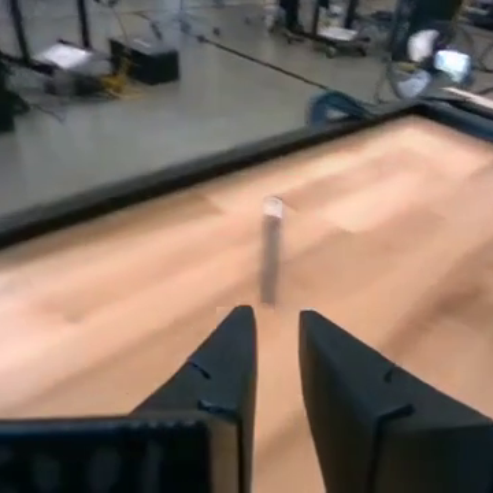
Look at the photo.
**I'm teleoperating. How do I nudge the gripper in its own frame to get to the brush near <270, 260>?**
right 1.1 cm; down 6.8 cm; forward 21.9 cm

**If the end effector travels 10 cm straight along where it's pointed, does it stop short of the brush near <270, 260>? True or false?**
true

